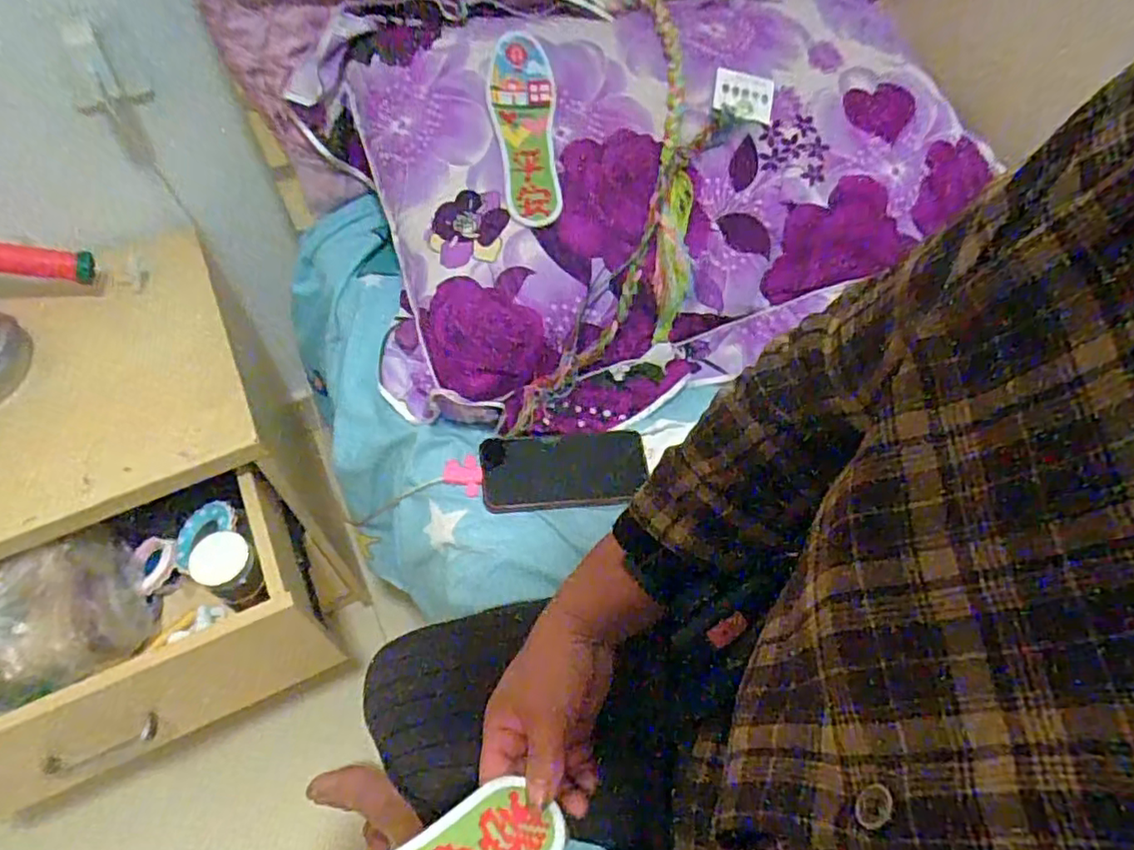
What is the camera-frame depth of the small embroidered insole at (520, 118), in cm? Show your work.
Opposite edges: (518, 31), (530, 228)
Real size across the view ≈ 19.9 cm
Apparent size = √((530 - 518)² + (228 - 31)²) = 197 px
Focal length ≈ 650 px
Depth = focal length · real size / apparent size = 650 · 19.9 / 197 = 65.7 cm
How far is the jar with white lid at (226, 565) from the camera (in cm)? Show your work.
Opposite edges: (186, 571), (262, 571)
Real size across the view ≈ 7.7 cm
Apparent size = 262 - 186 = 76 px
Depth = focal length · real size / apparent size = 650 · 7.7 / 76 = 65.9 cm
